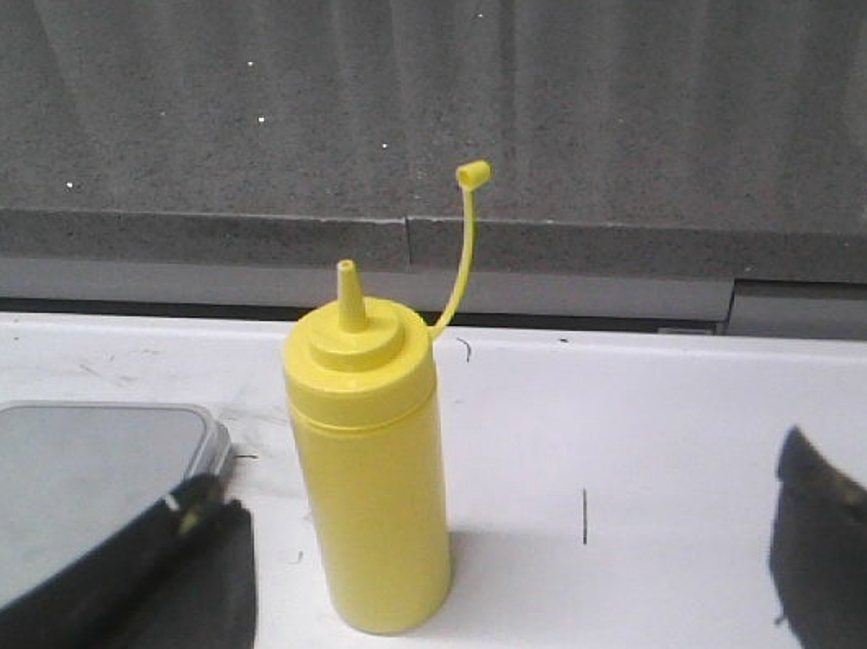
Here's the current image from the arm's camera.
[INFO] the yellow seasoning bottle near <358, 353> lateral position vs fingertips (inches; count right as positive): -2.1
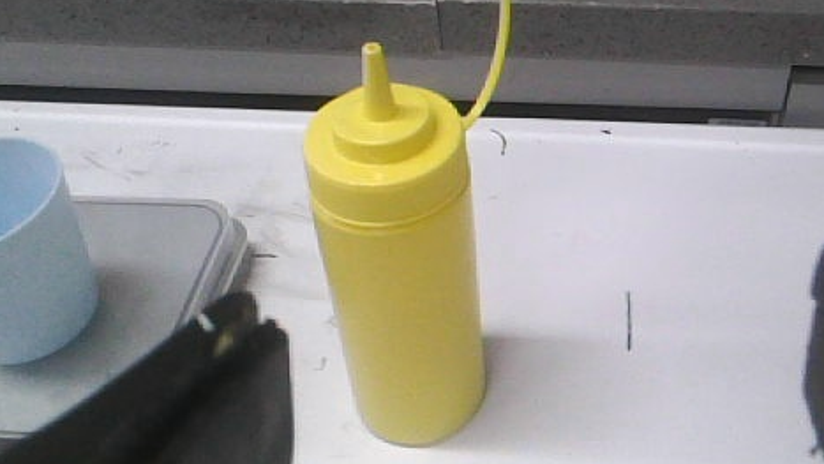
[INFO] the yellow seasoning bottle near <385, 143> lateral position vs fingertips (inches; use signs: + is right): -2.1
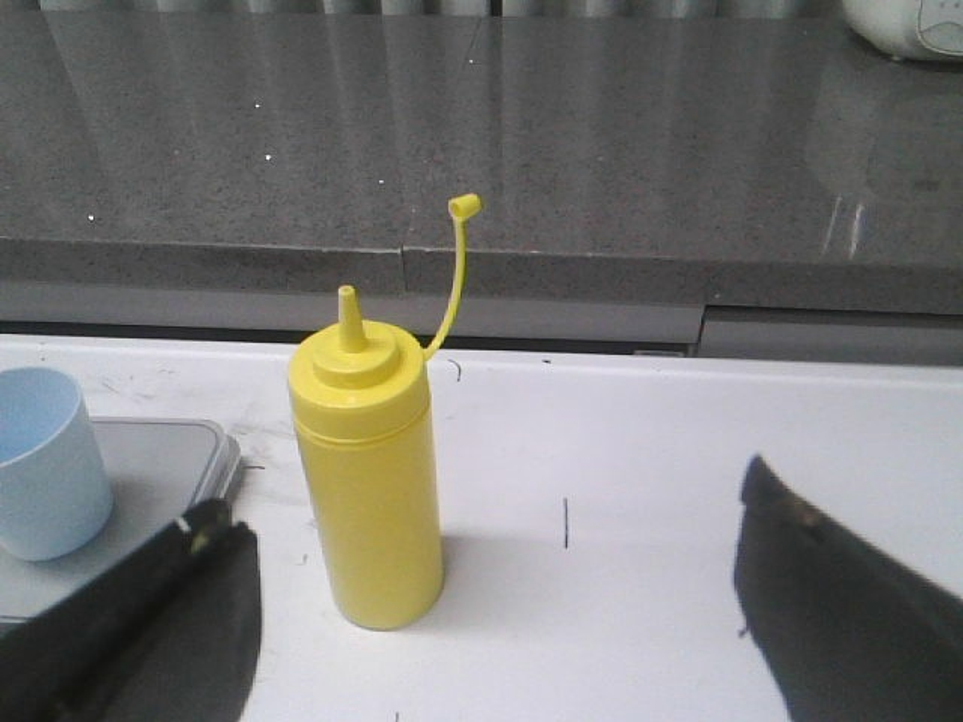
[INFO] the yellow seasoning bottle near <355, 375> lateral position vs fingertips (inches; positive means right): -2.1
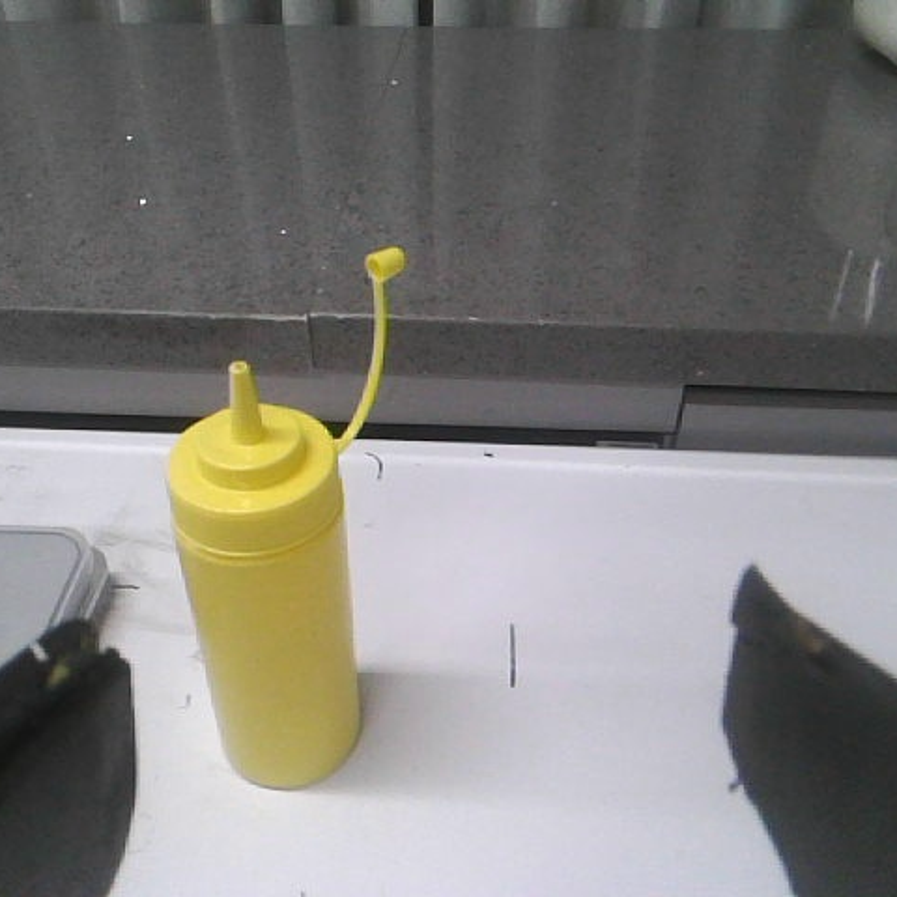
[INFO] the yellow seasoning bottle near <253, 468> lateral position vs fingertips (inches; positive means right): -2.1
